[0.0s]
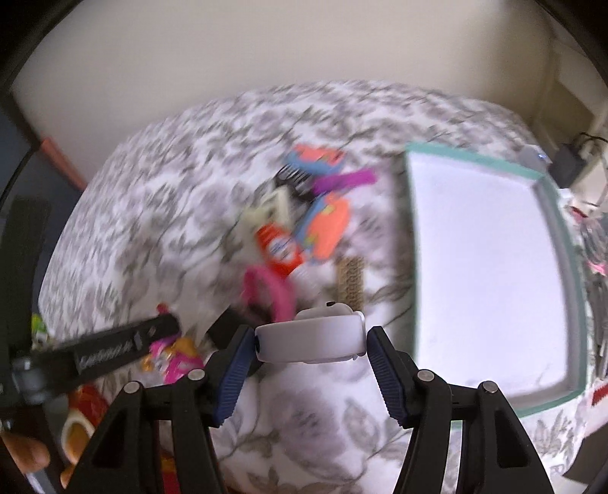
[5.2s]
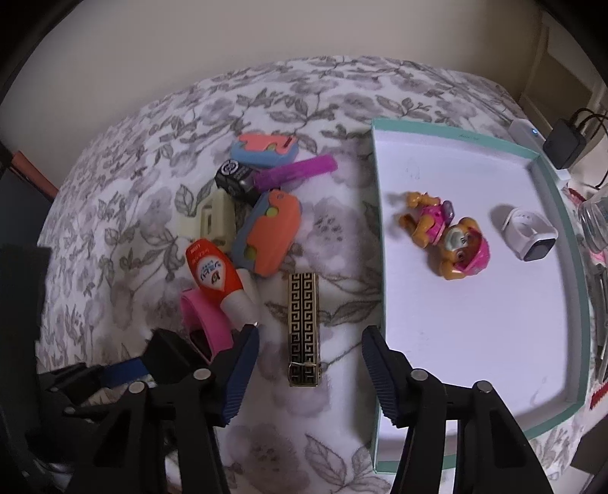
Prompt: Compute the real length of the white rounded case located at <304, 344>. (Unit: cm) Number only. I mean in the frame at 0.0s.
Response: 5.4

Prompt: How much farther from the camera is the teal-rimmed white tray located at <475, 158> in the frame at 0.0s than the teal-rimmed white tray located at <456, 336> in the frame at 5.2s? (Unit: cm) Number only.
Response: 7.5

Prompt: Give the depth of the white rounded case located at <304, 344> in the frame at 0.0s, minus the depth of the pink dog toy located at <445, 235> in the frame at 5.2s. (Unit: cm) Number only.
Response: -4.1

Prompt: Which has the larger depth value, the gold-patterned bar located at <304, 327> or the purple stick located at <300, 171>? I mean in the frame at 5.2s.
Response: purple stick

